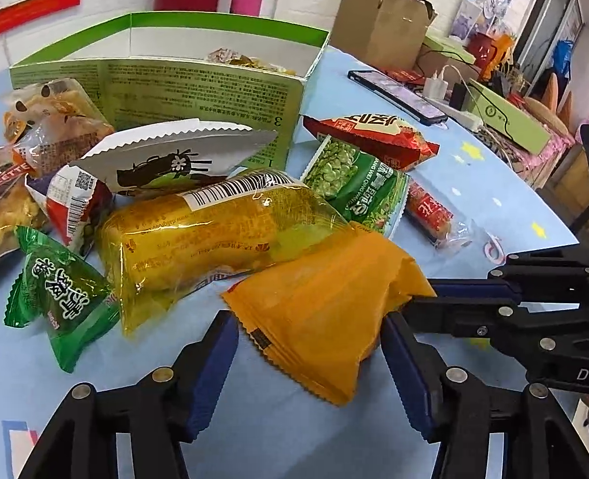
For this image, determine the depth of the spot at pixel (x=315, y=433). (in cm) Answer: roughly 9.9 cm
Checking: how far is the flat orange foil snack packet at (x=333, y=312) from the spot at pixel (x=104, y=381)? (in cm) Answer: roughly 10.0 cm
